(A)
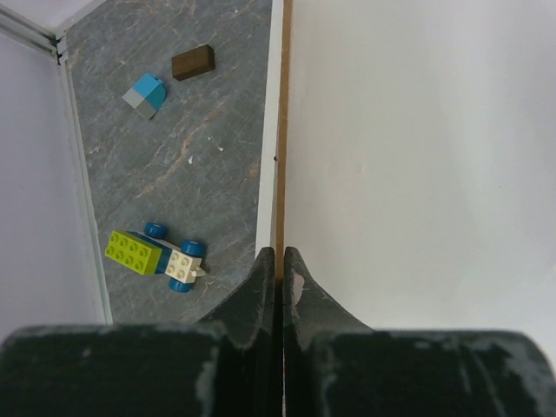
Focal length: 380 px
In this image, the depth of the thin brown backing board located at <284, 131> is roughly seventeen inches.
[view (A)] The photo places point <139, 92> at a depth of twenty inches.
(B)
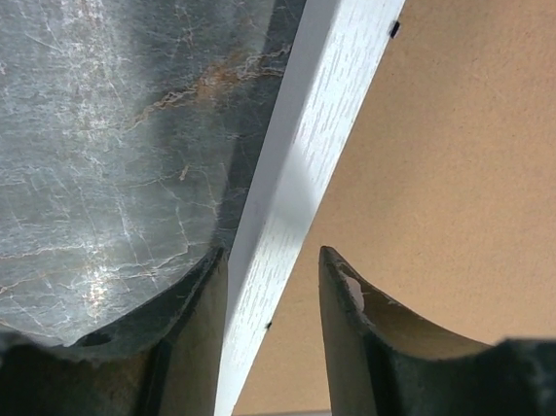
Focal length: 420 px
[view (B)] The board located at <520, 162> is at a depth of seven inches.
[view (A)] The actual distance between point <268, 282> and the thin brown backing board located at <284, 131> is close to thirteen inches.
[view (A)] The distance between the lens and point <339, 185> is sixteen inches.
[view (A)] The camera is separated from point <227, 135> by nineteen inches.
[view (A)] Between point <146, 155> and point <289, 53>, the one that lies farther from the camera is point <146, 155>.
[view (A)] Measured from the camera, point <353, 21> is sixteen inches away.
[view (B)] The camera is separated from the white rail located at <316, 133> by five inches.
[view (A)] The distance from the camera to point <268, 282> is four inches.
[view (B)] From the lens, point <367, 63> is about four inches away.
